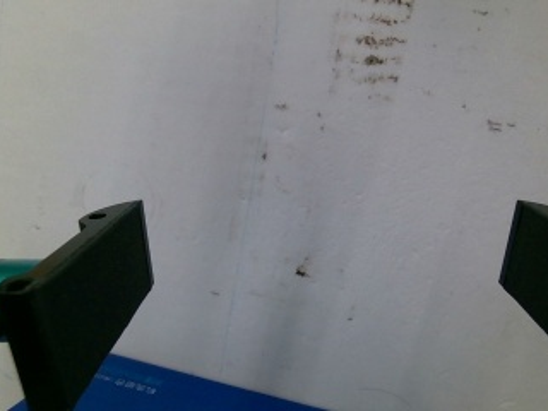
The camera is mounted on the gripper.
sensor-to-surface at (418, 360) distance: 22.9 cm
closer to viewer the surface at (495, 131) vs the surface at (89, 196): The surface at (495, 131)
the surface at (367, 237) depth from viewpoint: 22.7 cm
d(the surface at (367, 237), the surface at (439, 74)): 10.5 cm
